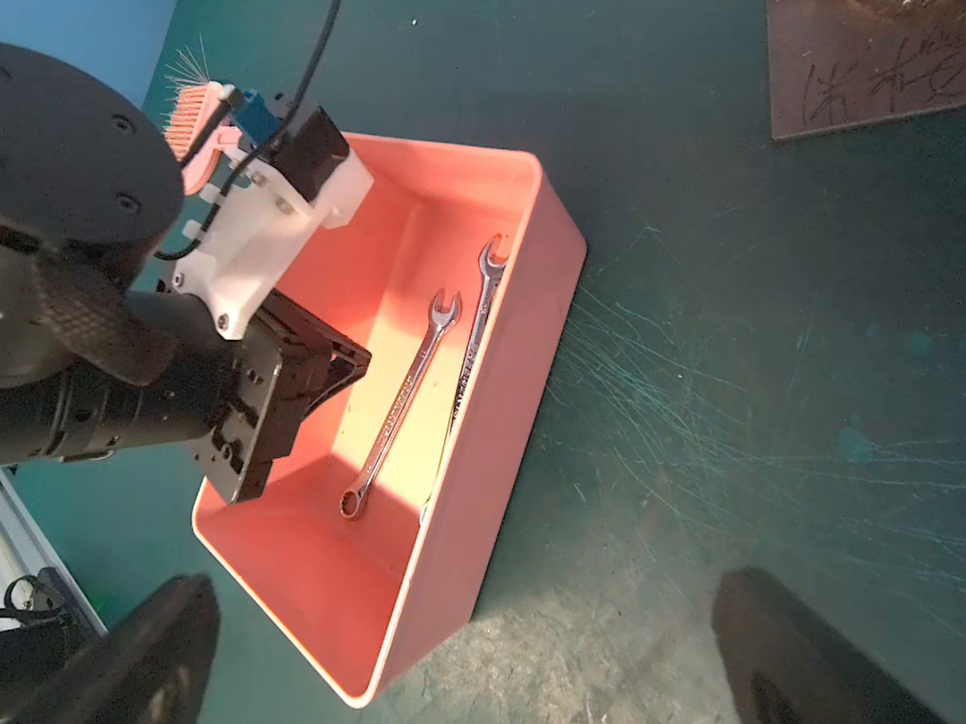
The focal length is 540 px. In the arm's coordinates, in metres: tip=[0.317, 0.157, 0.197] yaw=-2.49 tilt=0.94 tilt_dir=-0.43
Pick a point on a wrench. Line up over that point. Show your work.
Wrench: at (445, 315)
Going straight down, the gripper lands at: (676, 560)
Offset right in the image ≈ -0.123 m
Offset up in the image ≈ 0.132 m
Image right, in the arm's axes = (cos(yaw), sin(yaw)) = (cos(-2.49), sin(-2.49)) = (-0.795, -0.606)
Image up, in the arm's axes = (-sin(yaw), cos(yaw)) = (0.606, -0.795)
Move = offset right * image right + offset up * image up = -0.123 * (-0.795, -0.606) + 0.132 * (0.606, -0.795) = (0.178, -0.030) m
Goal = tip + move = (0.317, 0.157) + (0.178, -0.030) = (0.495, 0.127) m
Length of the move = sqrt(0.178^2 + (-0.030)^2) = 0.181 m
Lined up to begin with (within 0.02 m)? 0.181 >= 0.02, so no
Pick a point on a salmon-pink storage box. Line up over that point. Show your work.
Salmon-pink storage box: at (365, 589)
Going straight down, the gripper lands at: (676, 560)
Offset right in the image ≈ -0.163 m
Offset up in the image ≈ -0.019 m
Image right, in the arm's axes = (cos(yaw), sin(yaw)) = (cos(-2.49), sin(-2.49)) = (-0.795, -0.606)
Image up, in the arm's axes = (-sin(yaw), cos(yaw)) = (0.606, -0.795)
Move = offset right * image right + offset up * image up = -0.163 * (-0.795, -0.606) + (-0.019) * (0.606, -0.795) = (0.118, 0.114) m
Goal = tip + move = (0.317, 0.157) + (0.118, 0.114) = (0.435, 0.271) m
Length of the move = sqrt(0.118^2 + 0.114^2) = 0.164 m
Lined up to begin with (within 0.02 m)? 0.164 >= 0.02, so no
